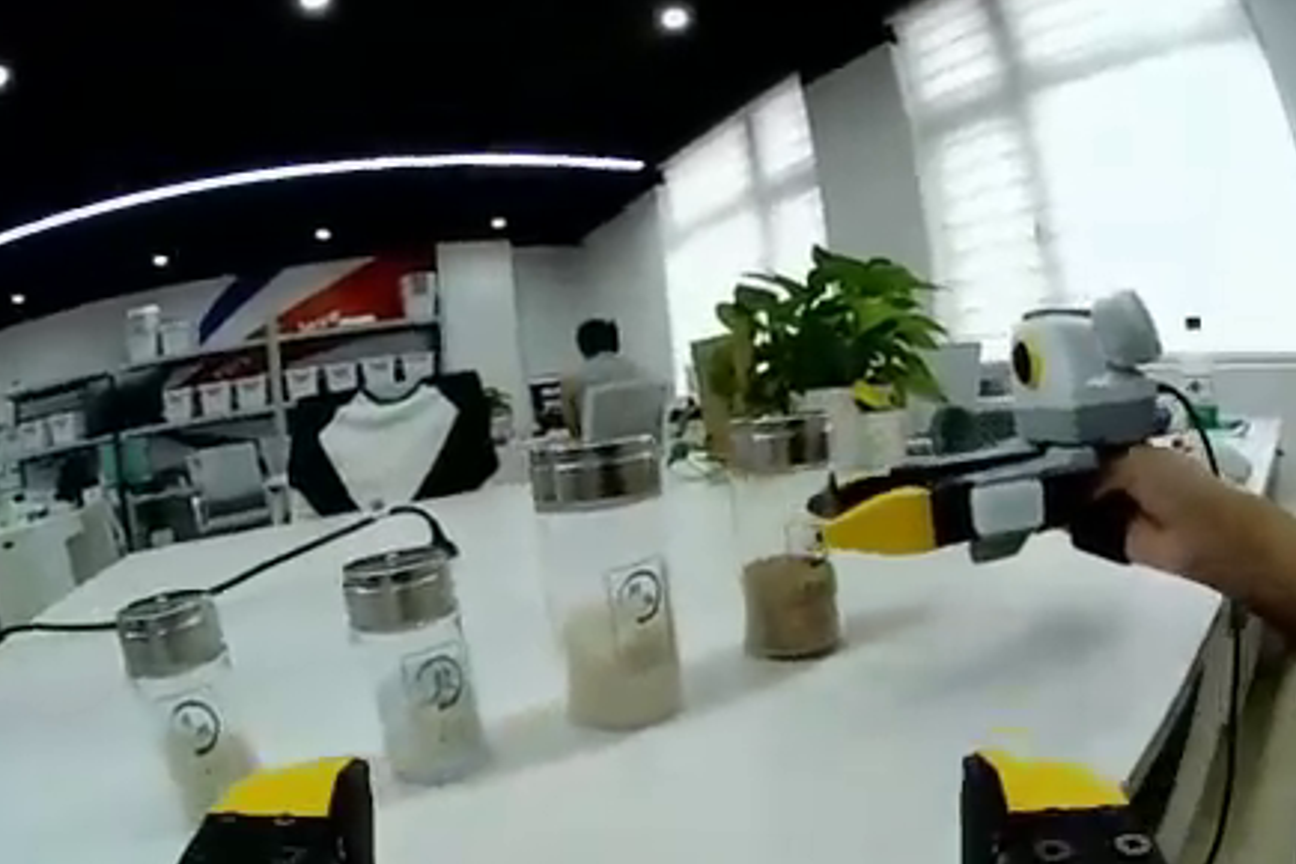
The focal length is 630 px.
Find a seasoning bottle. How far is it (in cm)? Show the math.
Position in the image: (597, 493)
Opposite edges: (550, 590), (668, 579)
Span in the image = √((668 − 550)² + (590 − 579)²) = 119 px
True span ≈ 5.0 cm
Depth = focal length × true span ÷ span in the image = 630 × 5.0 ÷ 119 = 26.5 cm
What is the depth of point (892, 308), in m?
0.878
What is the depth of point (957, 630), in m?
0.317
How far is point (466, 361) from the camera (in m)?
5.000
